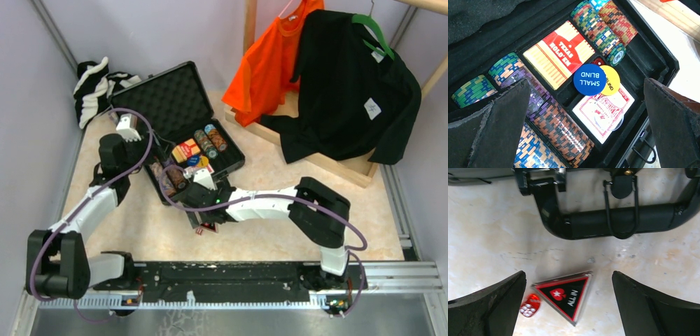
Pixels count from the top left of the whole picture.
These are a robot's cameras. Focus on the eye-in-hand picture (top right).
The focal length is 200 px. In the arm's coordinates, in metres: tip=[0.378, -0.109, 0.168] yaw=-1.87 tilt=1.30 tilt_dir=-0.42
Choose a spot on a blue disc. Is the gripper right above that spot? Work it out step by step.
Blue disc: at (590, 79)
Spot straight below the gripper: (550, 105)
Error right in the image: about 0.061 m
Error up in the image: about 0.044 m
Image right, in the arm's axes = (cos(yaw), sin(yaw)) = (cos(-1.87), sin(-1.87)) = (-0.295, -0.956)
Image up, in the arm's axes = (-sin(yaw), cos(yaw)) = (0.956, -0.295)
Move = error right * image right + error up * image up = 0.061 * (-0.295, -0.956) + 0.044 * (0.956, -0.295) = (0.024, -0.071) m
Goal = tip + move = (0.378, -0.109) + (0.024, -0.071) = (0.402, -0.180) m
Distance to move = sqrt(0.024^2 + (-0.071)^2) = 0.075 m
Lined up (within 0.02 m)? 0.075 >= 0.02, so no
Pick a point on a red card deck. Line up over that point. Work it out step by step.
Red card deck: at (560, 54)
Spot straight below the gripper: (550, 105)
Error right in the image: about 0.014 m
Error up in the image: about 0.076 m
Image right, in the arm's axes = (cos(yaw), sin(yaw)) = (cos(-1.87), sin(-1.87)) = (-0.295, -0.956)
Image up, in the arm's axes = (-sin(yaw), cos(yaw)) = (0.956, -0.295)
Move = error right * image right + error up * image up = 0.014 * (-0.295, -0.956) + 0.076 * (0.956, -0.295) = (0.069, -0.036) m
Goal = tip + move = (0.378, -0.109) + (0.069, -0.036) = (0.447, -0.145) m
Distance to move = sqrt(0.069^2 + (-0.036)^2) = 0.078 m
Already lined up (within 0.02 m)? 0.078 >= 0.02, so no
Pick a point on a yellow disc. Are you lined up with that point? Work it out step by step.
Yellow disc: at (613, 81)
Spot straight below the gripper: (550, 105)
Error right in the image: about 0.103 m
Error up in the image: about 0.047 m
Image right, in the arm's axes = (cos(yaw), sin(yaw)) = (cos(-1.87), sin(-1.87)) = (-0.295, -0.956)
Image up, in the arm's axes = (-sin(yaw), cos(yaw)) = (0.956, -0.295)
Move = error right * image right + error up * image up = 0.103 * (-0.295, -0.956) + 0.047 * (0.956, -0.295) = (0.015, -0.112) m
Goal = tip + move = (0.378, -0.109) + (0.015, -0.112) = (0.393, -0.221) m
Distance to move = sqrt(0.015^2 + (-0.112)^2) = 0.113 m
Lined up (within 0.02 m)? 0.113 >= 0.02, so no
